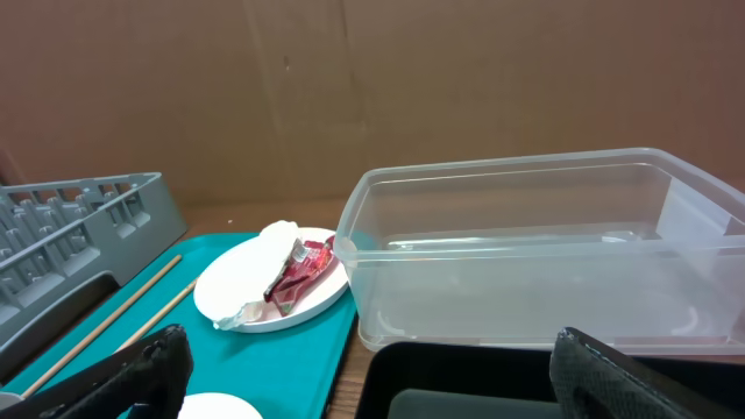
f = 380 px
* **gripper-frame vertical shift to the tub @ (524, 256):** Down 7.2 centimeters
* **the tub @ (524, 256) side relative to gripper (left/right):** Right
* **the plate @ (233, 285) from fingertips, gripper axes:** Left 15.4 centimeters, down 18.4 centimeters and forward 27.7 centimeters
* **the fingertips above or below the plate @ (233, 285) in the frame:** Below
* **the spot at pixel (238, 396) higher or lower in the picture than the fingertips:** Lower
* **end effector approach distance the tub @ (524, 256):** 15.9 centimeters
